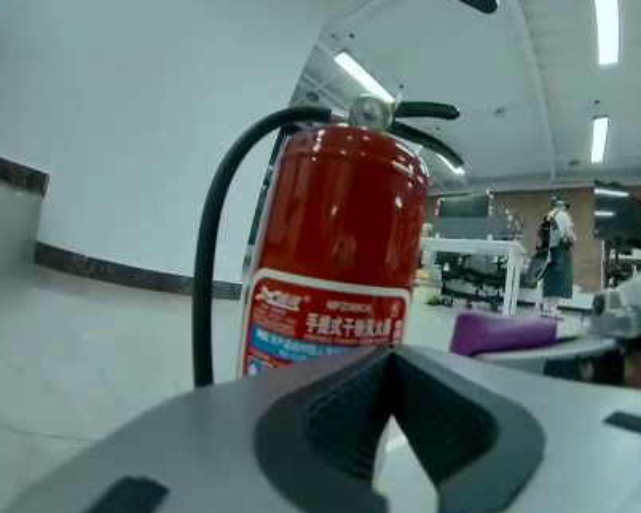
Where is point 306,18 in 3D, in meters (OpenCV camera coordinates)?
(-0.226, -1.714, 1.320)

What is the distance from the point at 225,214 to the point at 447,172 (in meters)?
4.798

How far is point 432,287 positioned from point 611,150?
13.295 ft

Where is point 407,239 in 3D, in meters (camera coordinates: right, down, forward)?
(0.055, -0.010, 0.146)

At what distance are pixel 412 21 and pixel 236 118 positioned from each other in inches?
84.99

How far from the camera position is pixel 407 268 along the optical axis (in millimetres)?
149

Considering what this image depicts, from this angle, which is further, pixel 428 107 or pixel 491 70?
pixel 491 70

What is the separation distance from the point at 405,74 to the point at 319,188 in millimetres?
3428

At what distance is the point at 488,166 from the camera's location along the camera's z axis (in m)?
3.973

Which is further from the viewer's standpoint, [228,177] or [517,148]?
[517,148]

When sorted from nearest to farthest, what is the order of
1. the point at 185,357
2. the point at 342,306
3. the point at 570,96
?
the point at 342,306 < the point at 185,357 < the point at 570,96

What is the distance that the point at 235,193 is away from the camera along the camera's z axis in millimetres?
1310

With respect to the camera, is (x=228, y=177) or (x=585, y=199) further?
(x=585, y=199)

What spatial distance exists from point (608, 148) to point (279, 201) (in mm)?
5219

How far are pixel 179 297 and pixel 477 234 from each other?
249.3 cm

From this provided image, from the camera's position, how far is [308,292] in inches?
5.30

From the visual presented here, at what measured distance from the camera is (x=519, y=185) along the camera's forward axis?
3.841 metres

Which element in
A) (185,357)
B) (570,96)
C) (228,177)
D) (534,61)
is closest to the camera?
(228,177)

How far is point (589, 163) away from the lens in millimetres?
2438

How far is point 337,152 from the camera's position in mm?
137

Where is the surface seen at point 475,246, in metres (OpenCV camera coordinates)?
(1.549, -0.077, 2.085)

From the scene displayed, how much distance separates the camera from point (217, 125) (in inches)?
46.86

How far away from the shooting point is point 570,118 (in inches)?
73.13
